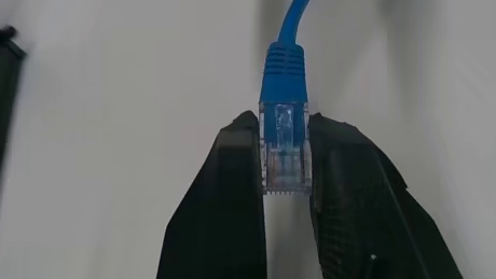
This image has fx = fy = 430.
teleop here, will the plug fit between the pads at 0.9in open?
yes

